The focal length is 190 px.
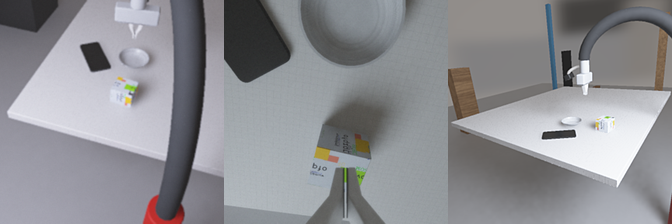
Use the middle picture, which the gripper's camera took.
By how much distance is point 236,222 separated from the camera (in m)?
1.398

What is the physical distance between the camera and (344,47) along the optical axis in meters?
0.226

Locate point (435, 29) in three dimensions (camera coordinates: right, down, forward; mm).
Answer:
(117, -98, 216)

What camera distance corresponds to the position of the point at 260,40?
227 millimetres

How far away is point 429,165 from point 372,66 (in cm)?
18.9

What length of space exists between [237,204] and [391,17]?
404 mm

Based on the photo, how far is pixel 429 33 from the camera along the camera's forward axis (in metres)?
0.218

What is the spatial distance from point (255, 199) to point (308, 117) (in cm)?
20.5

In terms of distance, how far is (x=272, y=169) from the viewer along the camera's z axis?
322mm

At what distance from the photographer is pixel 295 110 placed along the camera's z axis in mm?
273

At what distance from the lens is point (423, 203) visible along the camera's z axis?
338 mm

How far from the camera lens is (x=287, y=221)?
4.475 ft

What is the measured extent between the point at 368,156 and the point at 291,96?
132mm

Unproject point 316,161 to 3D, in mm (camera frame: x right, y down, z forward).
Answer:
(-24, 62, 238)

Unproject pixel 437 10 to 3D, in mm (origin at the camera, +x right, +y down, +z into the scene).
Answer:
(116, -115, 208)

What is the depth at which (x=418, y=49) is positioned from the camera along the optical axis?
22.6cm

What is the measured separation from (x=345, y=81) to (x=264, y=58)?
104 millimetres
